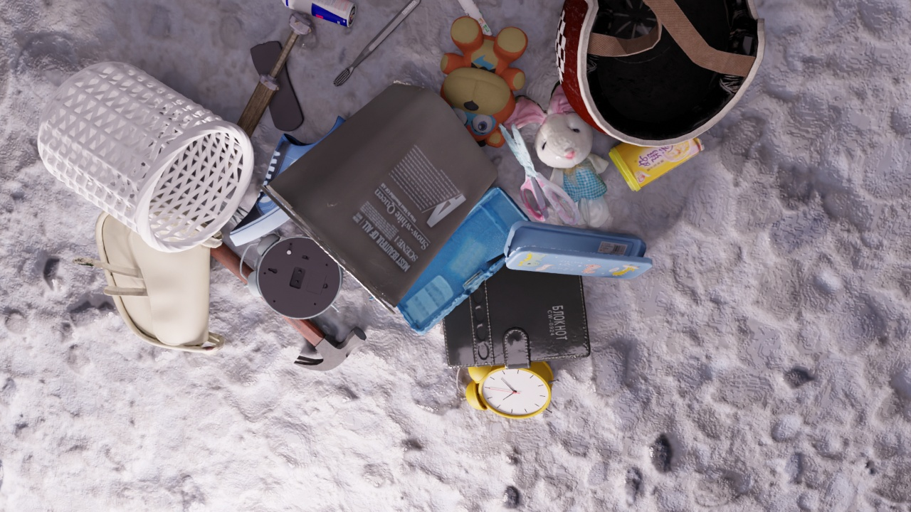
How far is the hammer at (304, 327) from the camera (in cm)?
101.9
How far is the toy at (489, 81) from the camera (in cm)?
85.6
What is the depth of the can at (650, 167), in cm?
86.3
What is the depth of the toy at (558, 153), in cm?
86.4
